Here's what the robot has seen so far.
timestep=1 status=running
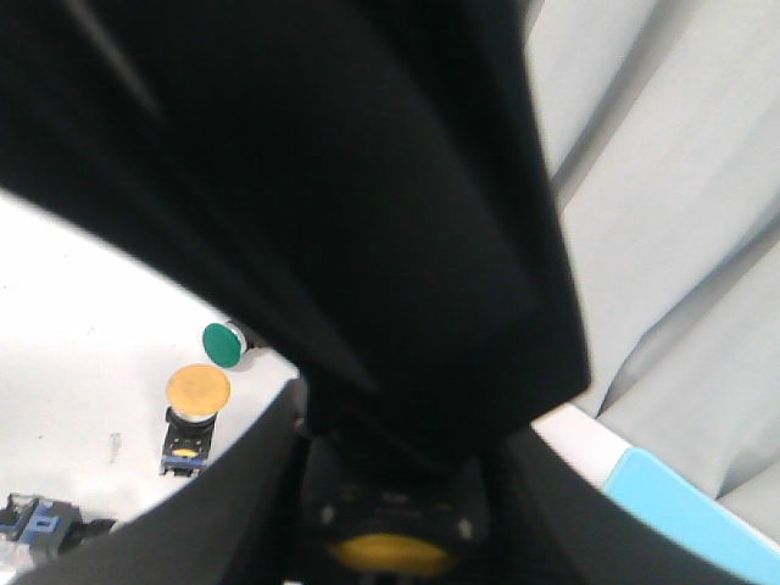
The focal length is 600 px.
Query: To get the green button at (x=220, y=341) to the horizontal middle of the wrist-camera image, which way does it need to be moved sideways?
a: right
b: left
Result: a
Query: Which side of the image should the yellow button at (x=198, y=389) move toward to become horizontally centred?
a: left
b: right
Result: b
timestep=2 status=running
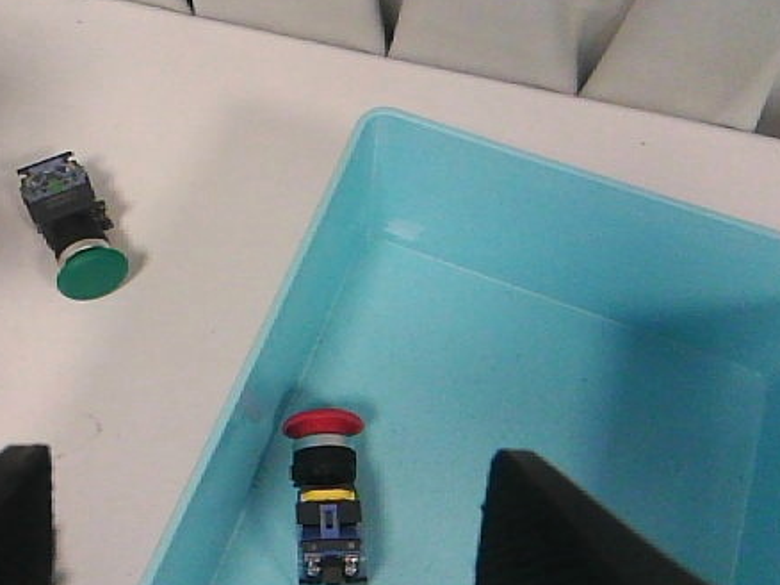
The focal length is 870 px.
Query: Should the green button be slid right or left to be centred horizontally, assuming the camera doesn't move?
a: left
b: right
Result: b
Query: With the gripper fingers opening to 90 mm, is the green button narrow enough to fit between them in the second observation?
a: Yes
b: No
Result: a
